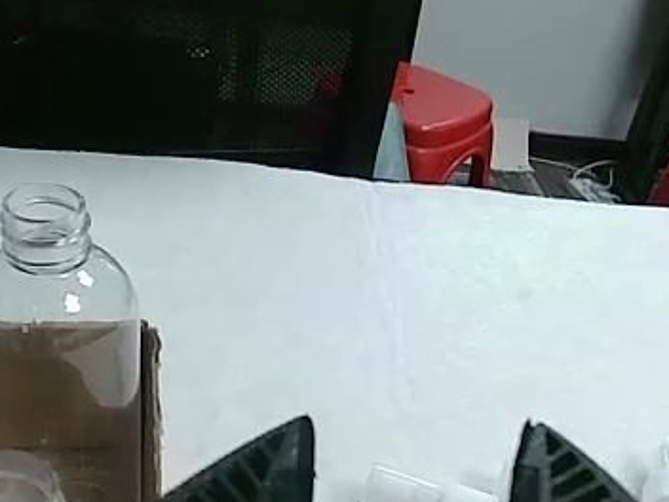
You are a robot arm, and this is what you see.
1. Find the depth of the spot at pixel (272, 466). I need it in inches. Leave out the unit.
4.7
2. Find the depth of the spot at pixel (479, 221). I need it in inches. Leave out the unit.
20.2
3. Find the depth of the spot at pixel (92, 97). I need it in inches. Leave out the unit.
26.5
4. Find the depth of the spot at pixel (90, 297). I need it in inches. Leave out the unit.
9.5
